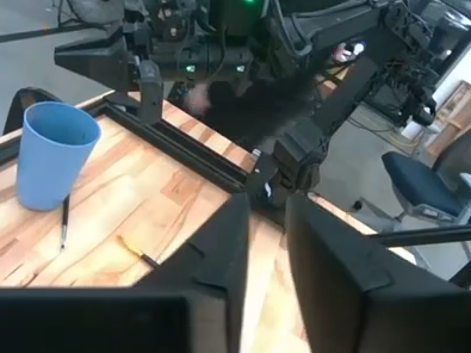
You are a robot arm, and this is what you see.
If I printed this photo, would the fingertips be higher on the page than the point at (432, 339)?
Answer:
Yes.
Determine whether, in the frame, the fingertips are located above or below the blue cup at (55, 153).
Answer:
The fingertips appear below the blue cup at (55, 153) in the frame.
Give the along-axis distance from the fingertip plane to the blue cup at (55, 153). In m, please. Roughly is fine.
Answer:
Still 0.30 meters.
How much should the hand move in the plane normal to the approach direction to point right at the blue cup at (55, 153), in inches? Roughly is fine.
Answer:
Move 8 inches left and 4 inches down.
